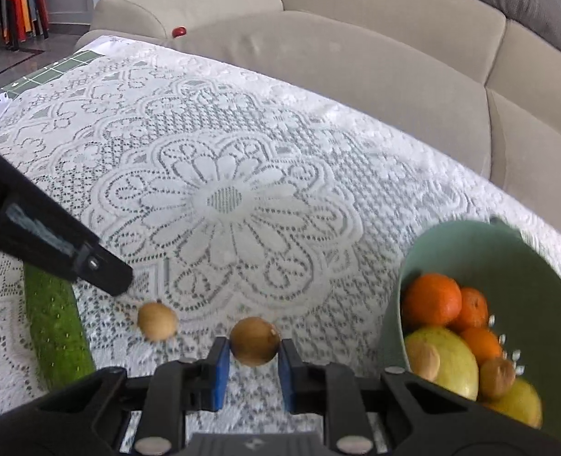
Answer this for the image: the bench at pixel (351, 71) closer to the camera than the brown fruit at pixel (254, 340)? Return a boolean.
False
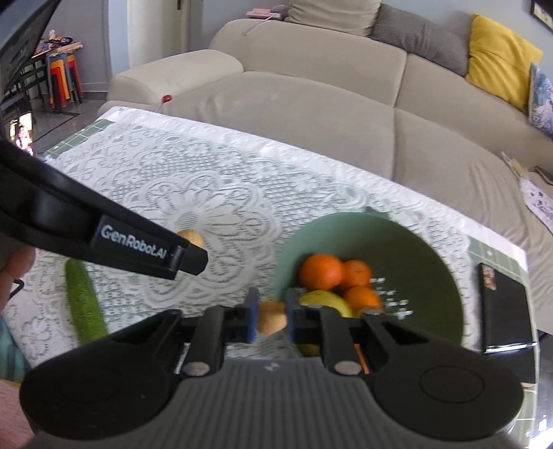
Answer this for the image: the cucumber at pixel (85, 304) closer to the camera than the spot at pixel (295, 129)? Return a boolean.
True
